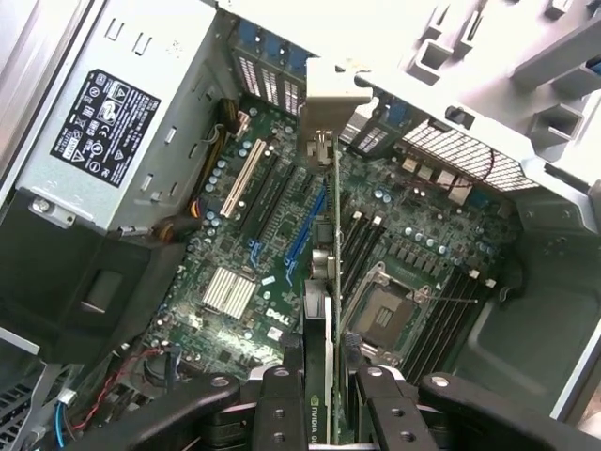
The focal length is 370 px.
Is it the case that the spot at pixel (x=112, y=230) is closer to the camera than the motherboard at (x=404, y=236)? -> Yes.
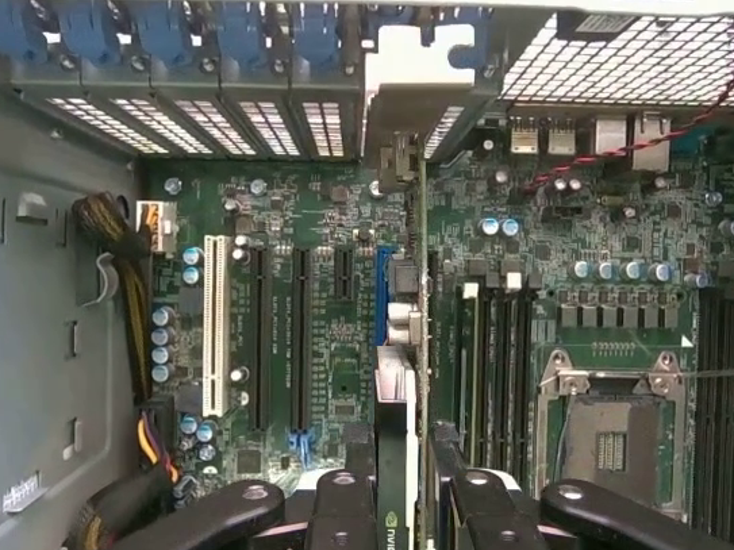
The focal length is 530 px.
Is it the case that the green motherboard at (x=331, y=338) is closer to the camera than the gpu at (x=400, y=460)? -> No.
